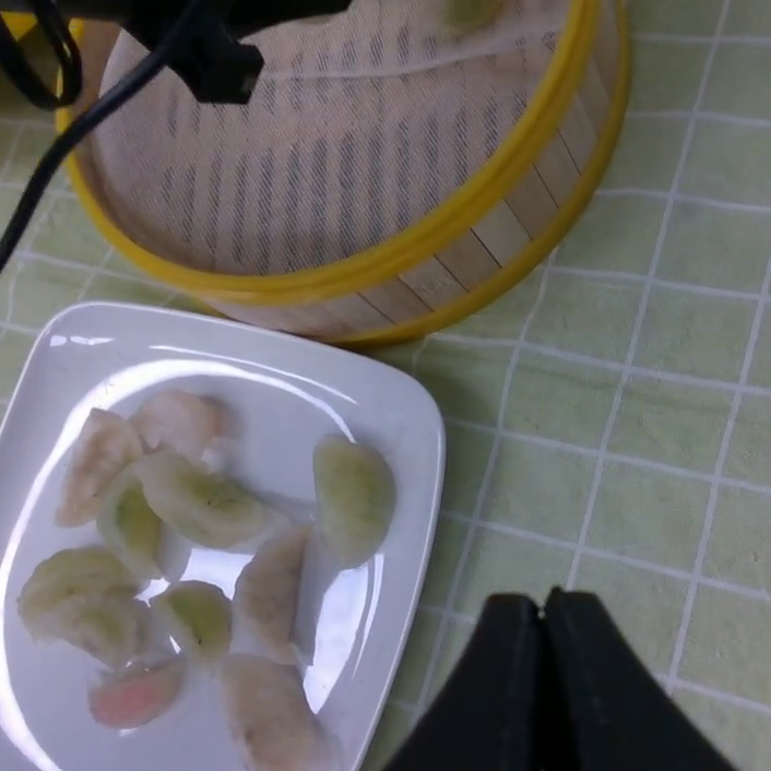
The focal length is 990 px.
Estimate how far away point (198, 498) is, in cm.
43.5
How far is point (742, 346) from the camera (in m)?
0.406
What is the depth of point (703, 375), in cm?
40.8
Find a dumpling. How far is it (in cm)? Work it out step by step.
Pixel: (106, 449)
Edges: (70, 527), (123, 418)
Span in the image = √((123 - 70)² + (527 - 418)²) = 121 px
True span ≈ 5.6 cm
Depth = focal length × true span / span in the image = 990 × 5.6 / 121 = 45.8 cm
